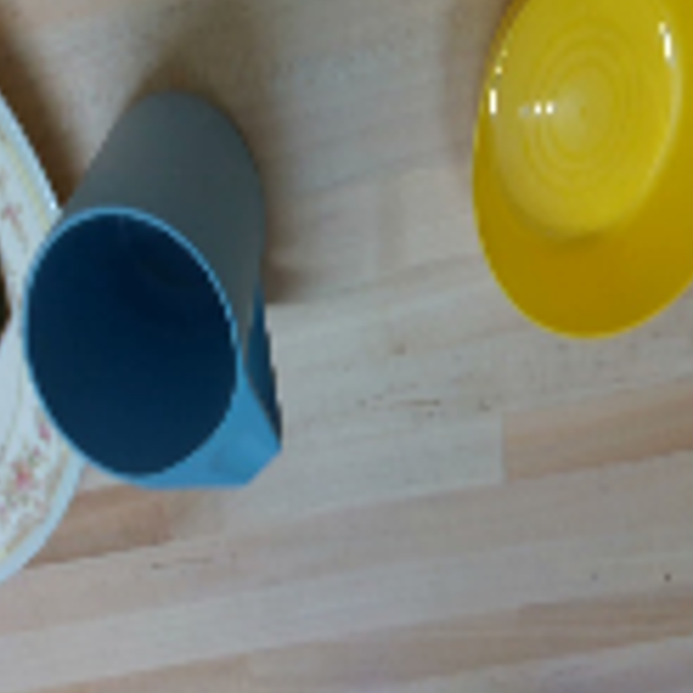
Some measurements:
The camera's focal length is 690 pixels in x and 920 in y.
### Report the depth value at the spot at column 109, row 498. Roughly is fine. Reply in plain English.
Roughly 38cm.

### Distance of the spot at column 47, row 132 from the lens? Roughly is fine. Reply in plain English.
30cm from the camera.

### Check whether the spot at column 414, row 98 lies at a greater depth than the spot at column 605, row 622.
no

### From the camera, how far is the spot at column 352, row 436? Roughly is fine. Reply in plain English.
It's 37cm away.

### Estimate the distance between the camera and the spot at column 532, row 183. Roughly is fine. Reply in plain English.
About 32cm from the camera.

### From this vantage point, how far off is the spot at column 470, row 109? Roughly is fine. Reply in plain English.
Roughly 31cm.

